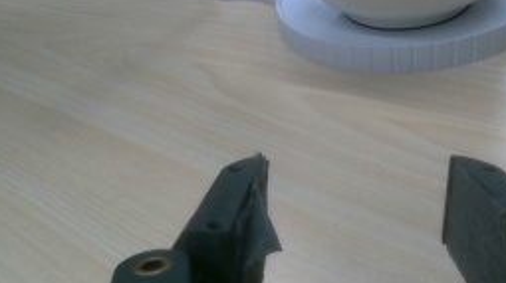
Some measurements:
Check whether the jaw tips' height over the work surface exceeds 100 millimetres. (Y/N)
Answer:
N
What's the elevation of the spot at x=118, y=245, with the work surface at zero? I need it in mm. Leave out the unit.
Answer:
0
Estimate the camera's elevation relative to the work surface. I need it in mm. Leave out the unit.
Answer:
124
